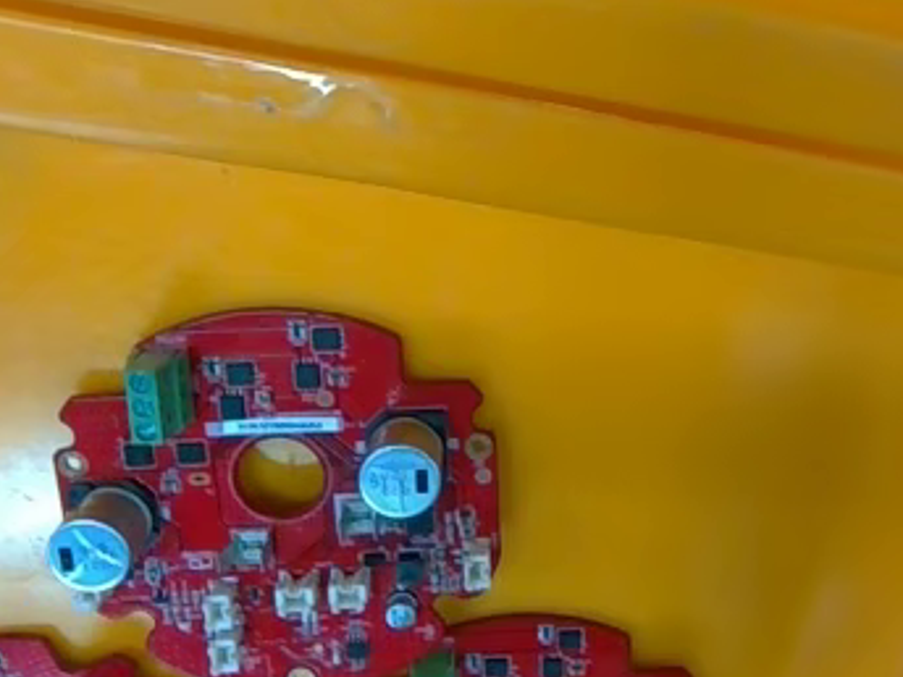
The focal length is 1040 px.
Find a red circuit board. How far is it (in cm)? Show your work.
Position in the image: (326, 384)
Edges: (64, 501), (497, 501)
Size in pixels = 497 - 64 = 433 px
Real size: about 9.0 cm
Depth = focal length * real size / size in pixels = 1040 * 9.0 / 433 = 21.6 cm
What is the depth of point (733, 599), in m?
0.251
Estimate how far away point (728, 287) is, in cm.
21.6
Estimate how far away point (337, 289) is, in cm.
20.9
